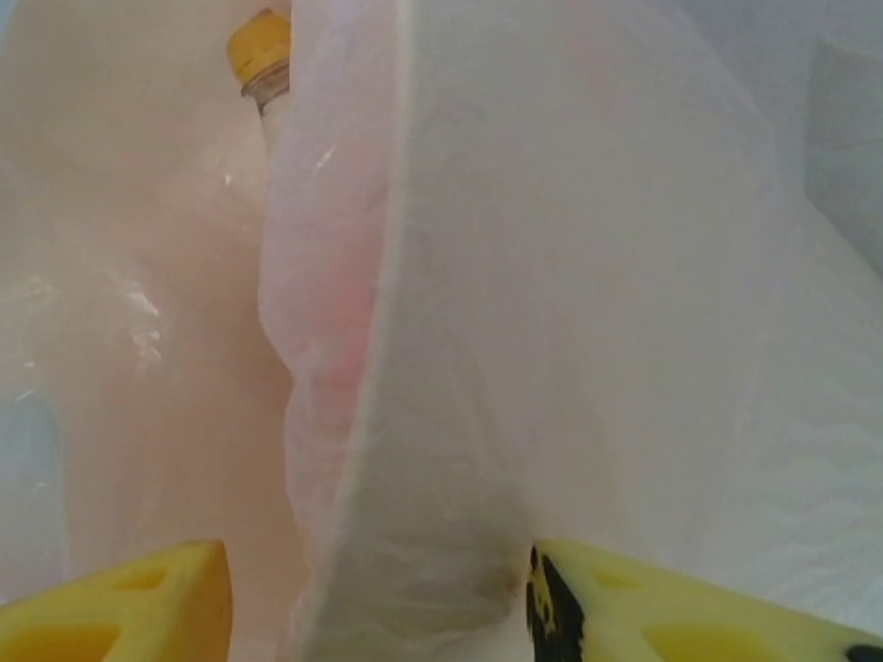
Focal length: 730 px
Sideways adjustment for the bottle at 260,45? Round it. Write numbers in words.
left: four centimetres
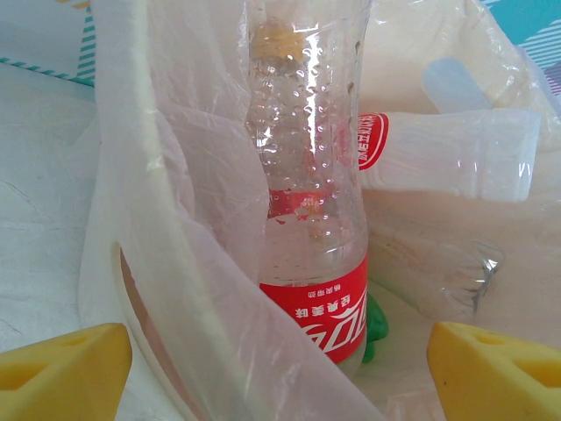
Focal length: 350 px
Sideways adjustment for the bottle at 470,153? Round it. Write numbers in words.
right: twelve centimetres
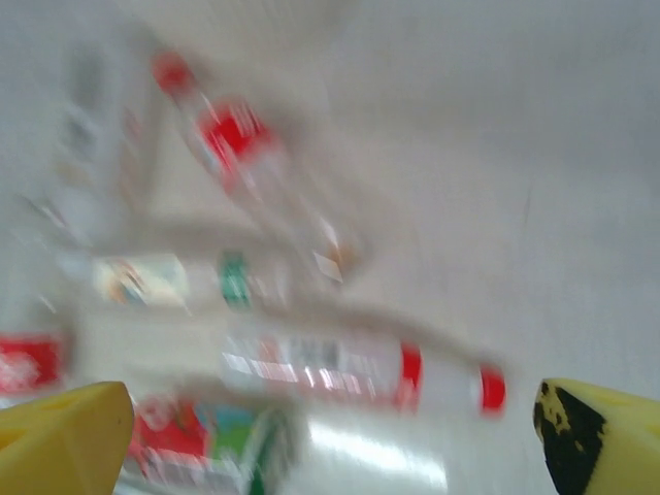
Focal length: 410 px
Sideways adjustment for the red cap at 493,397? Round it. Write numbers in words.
right: twelve centimetres
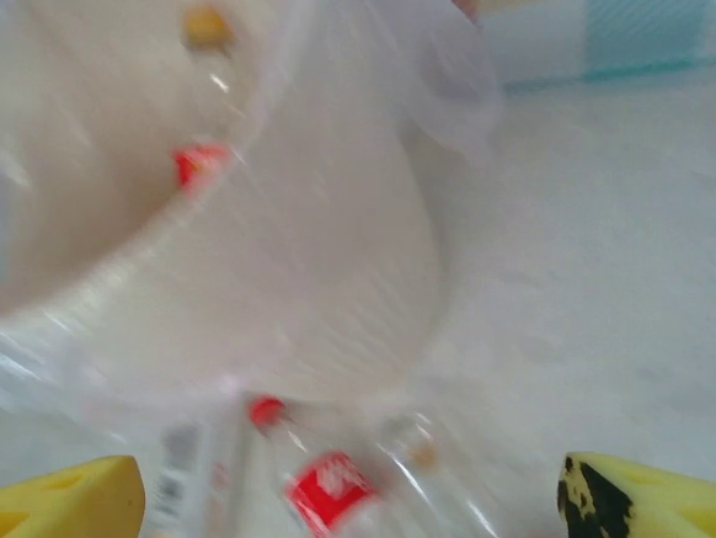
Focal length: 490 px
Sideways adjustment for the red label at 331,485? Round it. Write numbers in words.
left: one centimetre
